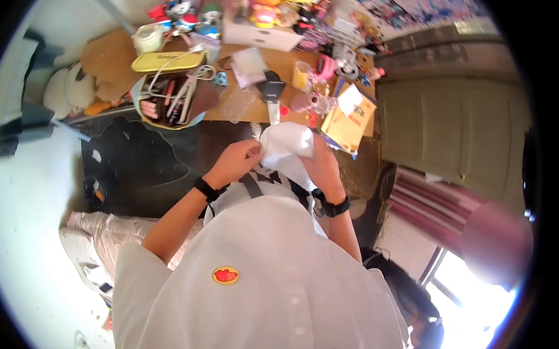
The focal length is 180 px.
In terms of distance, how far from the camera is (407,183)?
5.328 feet

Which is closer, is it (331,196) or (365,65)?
(331,196)

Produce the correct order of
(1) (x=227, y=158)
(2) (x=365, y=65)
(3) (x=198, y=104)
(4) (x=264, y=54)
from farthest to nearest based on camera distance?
(2) (x=365, y=65) → (4) (x=264, y=54) → (3) (x=198, y=104) → (1) (x=227, y=158)

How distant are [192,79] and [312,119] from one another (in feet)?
1.511

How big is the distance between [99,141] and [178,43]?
1.156 metres

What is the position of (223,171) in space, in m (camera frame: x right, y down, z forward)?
(-0.120, -0.006, 0.384)

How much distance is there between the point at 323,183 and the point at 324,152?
7.0 cm

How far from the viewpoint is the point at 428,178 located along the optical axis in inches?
49.88

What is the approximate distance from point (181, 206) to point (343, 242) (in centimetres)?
37.3

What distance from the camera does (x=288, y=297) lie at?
0.175 metres

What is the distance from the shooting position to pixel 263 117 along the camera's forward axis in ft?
2.056

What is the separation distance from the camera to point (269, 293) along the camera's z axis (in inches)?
6.89

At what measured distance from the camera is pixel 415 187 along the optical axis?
1520 mm

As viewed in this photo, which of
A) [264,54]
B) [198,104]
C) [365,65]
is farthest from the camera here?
[365,65]

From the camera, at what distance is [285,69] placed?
593 mm

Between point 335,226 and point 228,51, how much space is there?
0.629 metres

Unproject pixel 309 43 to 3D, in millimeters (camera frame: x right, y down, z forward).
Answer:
(122, -471, 536)

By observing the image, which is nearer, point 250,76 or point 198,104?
point 198,104

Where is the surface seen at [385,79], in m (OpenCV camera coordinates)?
(1.061, -0.910, 1.397)

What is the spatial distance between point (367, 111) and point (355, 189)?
3.998ft

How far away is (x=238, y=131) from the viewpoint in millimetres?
837

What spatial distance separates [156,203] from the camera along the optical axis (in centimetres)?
121.4
